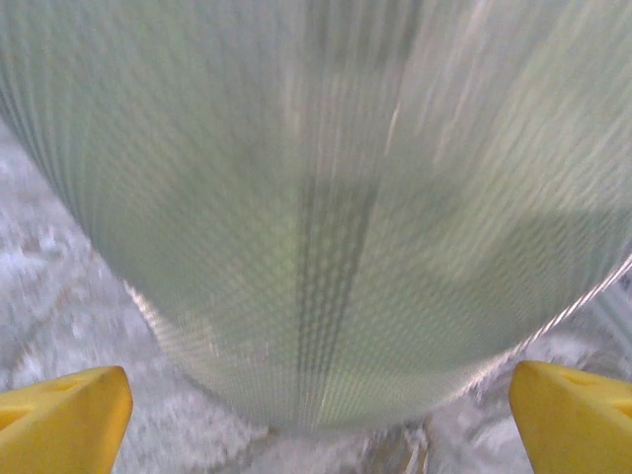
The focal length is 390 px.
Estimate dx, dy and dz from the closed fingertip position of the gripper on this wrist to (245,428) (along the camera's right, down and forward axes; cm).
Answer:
(-3.4, 5.2, 8.2)

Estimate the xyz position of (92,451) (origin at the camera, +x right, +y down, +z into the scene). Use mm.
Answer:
(-47, 45, 79)

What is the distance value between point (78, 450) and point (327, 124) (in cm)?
7.8

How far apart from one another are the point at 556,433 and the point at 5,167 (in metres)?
0.350

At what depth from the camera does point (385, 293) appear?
7.7 cm

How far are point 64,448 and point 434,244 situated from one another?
77mm

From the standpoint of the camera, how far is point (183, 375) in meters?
0.189

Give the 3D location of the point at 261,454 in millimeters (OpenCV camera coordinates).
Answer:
(-25, 96, 169)

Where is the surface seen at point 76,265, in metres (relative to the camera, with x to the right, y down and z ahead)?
(-0.143, 0.016, 0.226)

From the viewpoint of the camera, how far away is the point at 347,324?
84mm

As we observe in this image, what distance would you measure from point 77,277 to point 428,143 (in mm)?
230

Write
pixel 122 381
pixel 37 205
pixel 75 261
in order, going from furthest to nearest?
pixel 37 205
pixel 75 261
pixel 122 381

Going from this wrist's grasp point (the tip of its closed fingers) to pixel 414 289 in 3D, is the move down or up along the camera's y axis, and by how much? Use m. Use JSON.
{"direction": "up", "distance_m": 0.025}

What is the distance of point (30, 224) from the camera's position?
244 mm

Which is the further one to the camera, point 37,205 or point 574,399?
point 37,205

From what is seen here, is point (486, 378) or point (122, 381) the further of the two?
point (486, 378)

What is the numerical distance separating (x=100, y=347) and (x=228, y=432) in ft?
0.264

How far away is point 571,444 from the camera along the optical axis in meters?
0.073

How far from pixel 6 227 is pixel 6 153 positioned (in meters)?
0.082

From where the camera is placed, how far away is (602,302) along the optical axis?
0.804 feet

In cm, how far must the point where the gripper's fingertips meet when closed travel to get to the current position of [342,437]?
10.0

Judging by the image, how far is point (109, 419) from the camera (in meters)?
0.085

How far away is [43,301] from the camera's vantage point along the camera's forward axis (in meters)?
0.209

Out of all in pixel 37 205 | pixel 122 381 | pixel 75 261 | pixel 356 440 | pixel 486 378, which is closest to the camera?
pixel 122 381

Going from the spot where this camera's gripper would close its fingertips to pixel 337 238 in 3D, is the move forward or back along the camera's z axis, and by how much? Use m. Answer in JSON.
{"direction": "back", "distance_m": 0.029}

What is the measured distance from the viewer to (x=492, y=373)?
20.2cm

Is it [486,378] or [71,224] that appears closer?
[486,378]
